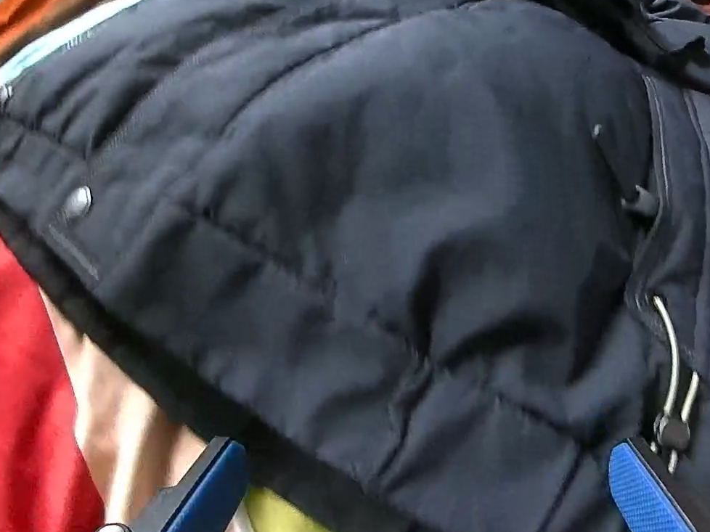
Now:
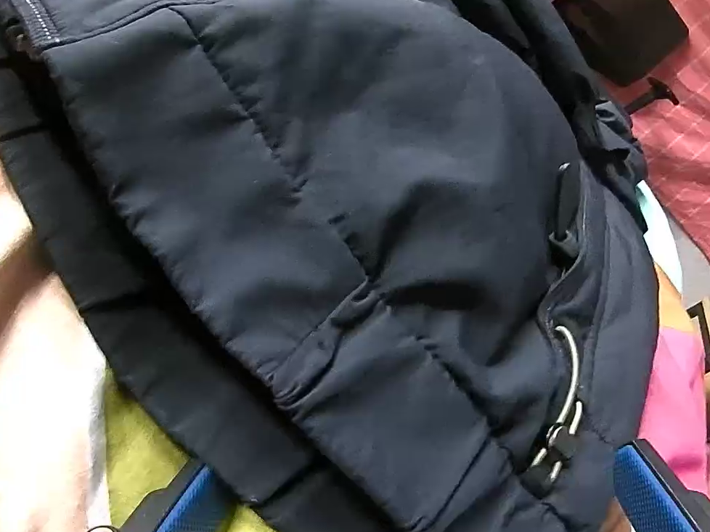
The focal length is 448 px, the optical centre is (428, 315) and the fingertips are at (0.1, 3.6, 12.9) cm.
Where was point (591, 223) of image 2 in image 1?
[674, 158]
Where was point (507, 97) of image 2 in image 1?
[503, 94]
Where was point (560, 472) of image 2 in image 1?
[679, 461]
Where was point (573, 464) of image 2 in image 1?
[694, 447]
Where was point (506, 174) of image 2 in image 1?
[523, 186]
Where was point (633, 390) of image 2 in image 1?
out of view
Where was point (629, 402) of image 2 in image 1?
out of view
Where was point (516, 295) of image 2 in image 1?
[576, 304]
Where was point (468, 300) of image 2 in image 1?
[524, 333]
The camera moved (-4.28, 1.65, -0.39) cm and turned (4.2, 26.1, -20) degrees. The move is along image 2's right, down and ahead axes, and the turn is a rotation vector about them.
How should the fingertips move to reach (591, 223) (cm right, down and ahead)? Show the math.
Match in image 1: (674, 158)
Lens distortion: too large to triangulate
Estimated depth ≈ 22.1 cm
Right of the camera ≈ 8.6 cm
Down from the camera ≈ -4.8 cm
Offset = (right, down, depth) - fingertips = (8.6, -4.8, 22.1) - (0.1, 3.6, 12.9) = (8.5, -8.4, 9.2) cm
Would the fingertips close on that exact spot? no
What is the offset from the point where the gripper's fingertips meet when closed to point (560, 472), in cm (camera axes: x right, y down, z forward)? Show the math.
Match in image 1: (679, 461)
Lens distortion: too large to triangulate
Estimated depth ≈ 14.0 cm
Right of the camera ≈ 4.5 cm
Down from the camera ≈ 5.3 cm
Offset = (right, down, depth) - fingertips = (4.5, 5.3, 14.0) - (0.1, 3.6, 12.9) = (4.4, 1.7, 1.1) cm
Would the fingertips close on that exact spot? no
